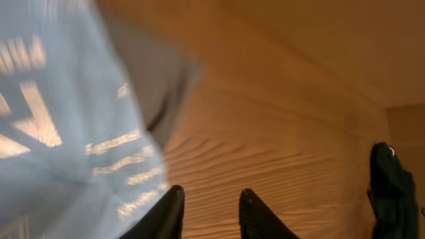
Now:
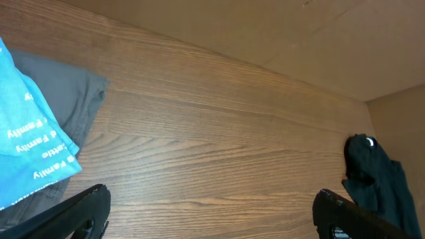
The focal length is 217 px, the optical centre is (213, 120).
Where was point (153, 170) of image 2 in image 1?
[221, 183]
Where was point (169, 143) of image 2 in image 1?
[236, 149]
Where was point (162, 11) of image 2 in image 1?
out of view
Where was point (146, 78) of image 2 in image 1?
[216, 64]
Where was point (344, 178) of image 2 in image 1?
[369, 188]
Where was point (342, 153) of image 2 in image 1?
[368, 162]
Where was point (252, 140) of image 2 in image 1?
[306, 147]
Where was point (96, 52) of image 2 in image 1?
[163, 20]
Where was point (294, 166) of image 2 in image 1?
[335, 176]
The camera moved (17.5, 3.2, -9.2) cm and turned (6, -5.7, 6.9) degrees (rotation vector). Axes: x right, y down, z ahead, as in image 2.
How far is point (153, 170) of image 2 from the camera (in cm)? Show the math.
Match in image 1: (221, 183)
Lens distortion: small
Without the rotation = (221, 183) rotated by (-6, 5.7, -6.9) degrees = (253, 206)
Parallax in x = 253 - 153 = 100 px
Pixels from centre = 253 - 213 = 40 px
Depth = (focal length * move right - pixels from centre * move ahead) / parallax = (217 * 17.5 - 40 * (-9.2)) / 100 = (3797.5 - (-368)) / 100 = 4165.5 / 100 = 41.7 cm
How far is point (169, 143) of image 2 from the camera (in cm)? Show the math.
Match in image 1: (236, 149)
Lens distortion: small
Without the rotation = (236, 149) rotated by (-6, 5.7, -6.9) degrees = (264, 169)
Parallax in x = 264 - 169 = 95 px
Pixels from centre = 264 - 213 = 51 px
Depth = (focal length * move right - pixels from centre * move ahead) / parallax = (217 * 17.5 - 51 * (-9.2)) / 95 = (3797.5 - (-469.2)) / 95 = 4266.7 / 95 = 44.9 cm
